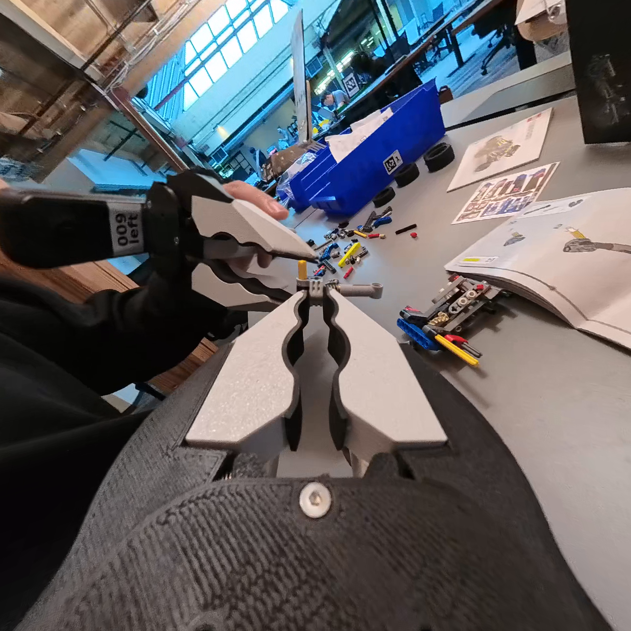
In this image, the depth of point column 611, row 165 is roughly 235 millimeters.
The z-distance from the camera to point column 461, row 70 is 4109 millimeters.
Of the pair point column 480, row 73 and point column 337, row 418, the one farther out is point column 480, row 73.
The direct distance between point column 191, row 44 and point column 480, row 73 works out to 4881 millimeters.
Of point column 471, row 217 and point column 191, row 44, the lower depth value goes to point column 471, row 217.
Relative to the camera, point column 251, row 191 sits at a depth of 215 millimeters.
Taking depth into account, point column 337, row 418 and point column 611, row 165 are 344 millimeters apart.
